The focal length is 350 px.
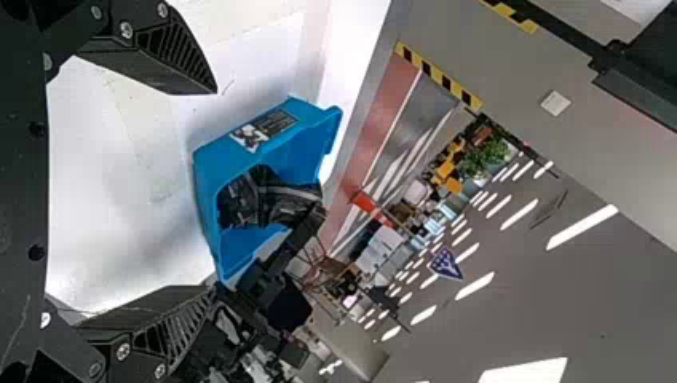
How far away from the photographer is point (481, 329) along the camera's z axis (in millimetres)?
4607

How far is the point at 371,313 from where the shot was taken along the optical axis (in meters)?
8.175

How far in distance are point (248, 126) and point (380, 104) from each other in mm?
3048

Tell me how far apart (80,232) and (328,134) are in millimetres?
345

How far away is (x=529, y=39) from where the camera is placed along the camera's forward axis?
6.742 feet

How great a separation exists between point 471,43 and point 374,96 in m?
0.999

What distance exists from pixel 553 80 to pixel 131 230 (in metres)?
2.388

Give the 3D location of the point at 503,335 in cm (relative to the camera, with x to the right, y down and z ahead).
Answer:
(194.6, 172.7, 405.2)

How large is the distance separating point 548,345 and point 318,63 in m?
3.817

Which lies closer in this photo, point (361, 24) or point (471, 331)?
point (361, 24)

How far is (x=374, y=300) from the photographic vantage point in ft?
26.871

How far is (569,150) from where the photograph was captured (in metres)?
2.247

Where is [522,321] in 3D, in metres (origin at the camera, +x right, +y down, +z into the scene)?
(2.101, 1.506, 3.918)

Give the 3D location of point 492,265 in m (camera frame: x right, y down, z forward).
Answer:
(2.618, 1.291, 5.867)

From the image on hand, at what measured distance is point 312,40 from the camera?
462 millimetres

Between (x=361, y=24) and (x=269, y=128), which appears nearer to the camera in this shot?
(x=269, y=128)

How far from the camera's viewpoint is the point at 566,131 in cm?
219.4

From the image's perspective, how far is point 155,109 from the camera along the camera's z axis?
0.339 m

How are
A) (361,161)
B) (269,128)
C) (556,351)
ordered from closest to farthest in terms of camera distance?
(269,128)
(556,351)
(361,161)

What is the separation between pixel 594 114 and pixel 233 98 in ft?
7.656

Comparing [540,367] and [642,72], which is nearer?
[642,72]

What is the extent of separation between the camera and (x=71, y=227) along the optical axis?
35.4 centimetres

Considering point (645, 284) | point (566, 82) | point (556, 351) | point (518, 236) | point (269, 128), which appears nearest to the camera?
point (269, 128)
